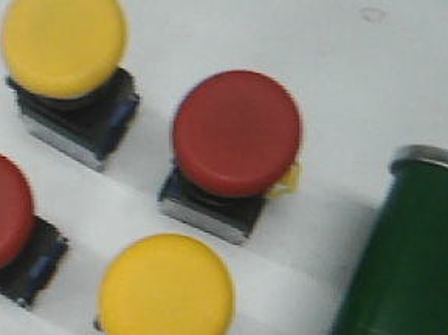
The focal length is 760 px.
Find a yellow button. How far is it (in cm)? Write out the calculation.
Pixel: (62, 37)
Opposite edges: (2, 37), (126, 37)
Size in the image = 126 - 2 = 124 px
True size ≈ 3.7 cm
Distance from the camera = focal length × true size / size in the image = 760 × 3.7 / 124 = 22.7 cm
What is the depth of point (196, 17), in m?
0.31
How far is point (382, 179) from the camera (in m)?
0.30
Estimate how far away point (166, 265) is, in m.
0.21
